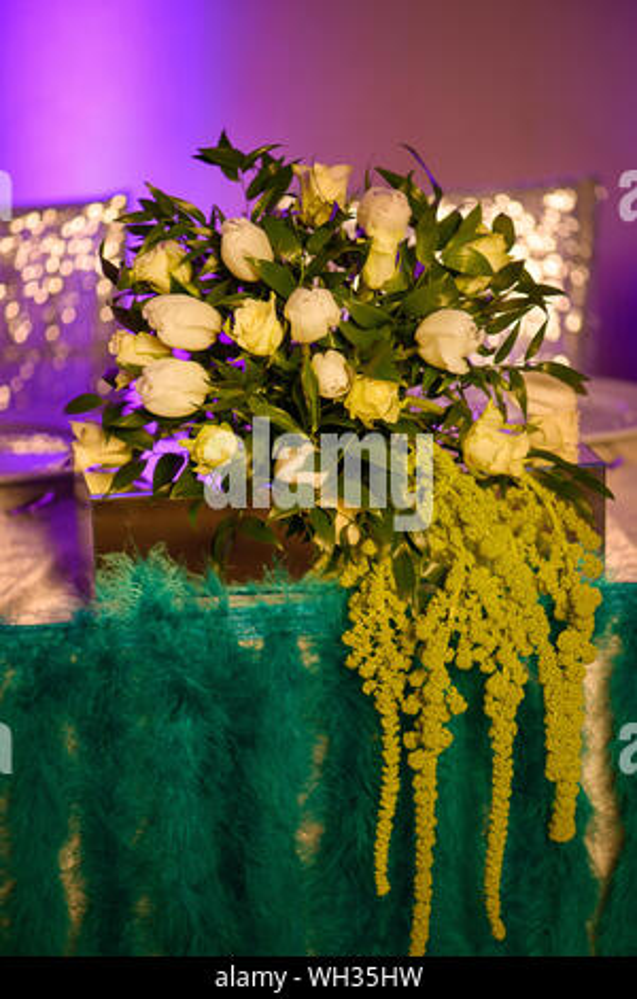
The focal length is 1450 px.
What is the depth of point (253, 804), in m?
1.21
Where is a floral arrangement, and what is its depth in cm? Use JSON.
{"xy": [381, 370], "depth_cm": 120.5}
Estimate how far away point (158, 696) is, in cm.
118.2
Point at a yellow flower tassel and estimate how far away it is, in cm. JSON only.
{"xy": [489, 640], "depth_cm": 114.2}
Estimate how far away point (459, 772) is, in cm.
123.9
